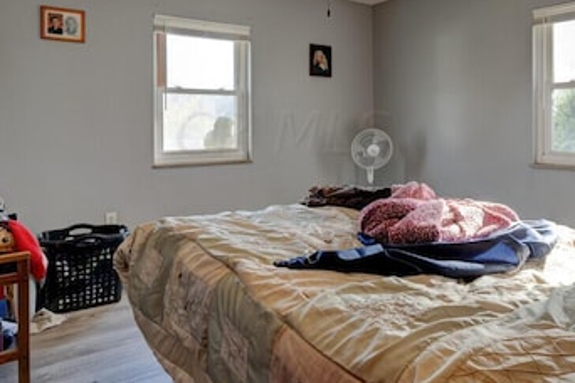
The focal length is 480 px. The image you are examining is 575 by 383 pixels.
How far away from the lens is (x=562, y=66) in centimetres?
335

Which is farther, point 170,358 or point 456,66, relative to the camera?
point 456,66

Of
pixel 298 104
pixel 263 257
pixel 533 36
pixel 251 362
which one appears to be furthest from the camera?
pixel 298 104

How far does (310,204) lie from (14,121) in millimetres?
2019

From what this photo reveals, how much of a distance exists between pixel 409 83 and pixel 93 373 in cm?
348

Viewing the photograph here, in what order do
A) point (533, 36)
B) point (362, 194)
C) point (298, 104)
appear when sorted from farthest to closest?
point (298, 104) > point (533, 36) > point (362, 194)

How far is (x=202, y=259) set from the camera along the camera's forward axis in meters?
1.63

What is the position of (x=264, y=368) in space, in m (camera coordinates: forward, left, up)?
(1.20, 0.05, -0.41)

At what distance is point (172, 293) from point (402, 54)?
11.6ft

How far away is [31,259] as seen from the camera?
7.10 ft

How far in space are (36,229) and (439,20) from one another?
3581 millimetres

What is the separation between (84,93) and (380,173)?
280 centimetres

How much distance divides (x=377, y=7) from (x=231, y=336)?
4.16 m

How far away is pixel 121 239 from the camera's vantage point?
3.03 m

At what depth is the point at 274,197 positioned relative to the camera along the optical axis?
429cm

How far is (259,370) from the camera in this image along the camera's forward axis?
1.22 m

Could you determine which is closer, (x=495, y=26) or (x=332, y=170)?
(x=495, y=26)

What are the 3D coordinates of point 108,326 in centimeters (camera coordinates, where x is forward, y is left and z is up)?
(286, 103, -76)

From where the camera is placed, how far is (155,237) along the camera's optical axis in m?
1.98

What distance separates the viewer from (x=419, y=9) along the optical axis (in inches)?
166

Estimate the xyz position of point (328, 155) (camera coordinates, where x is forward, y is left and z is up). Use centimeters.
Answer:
(456, -39, 37)

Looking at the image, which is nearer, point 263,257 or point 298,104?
point 263,257

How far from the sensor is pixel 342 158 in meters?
4.66
